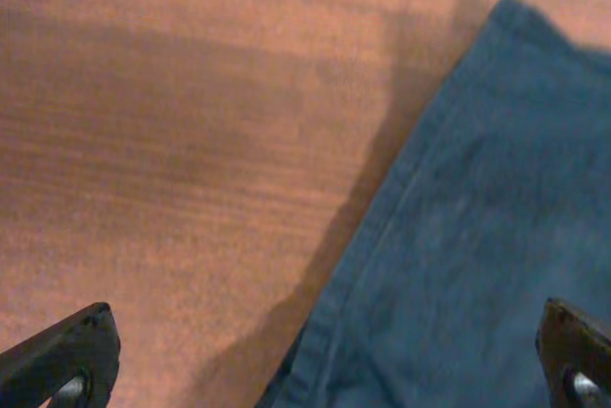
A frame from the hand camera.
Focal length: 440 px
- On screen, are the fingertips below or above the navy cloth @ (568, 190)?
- Below
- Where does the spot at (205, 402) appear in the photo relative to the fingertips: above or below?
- Below
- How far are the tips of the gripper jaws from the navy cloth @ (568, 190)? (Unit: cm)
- About 20.2 centimeters
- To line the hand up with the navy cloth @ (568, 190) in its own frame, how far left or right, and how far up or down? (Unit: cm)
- Right by 13.5 centimeters, down by 4.5 centimeters
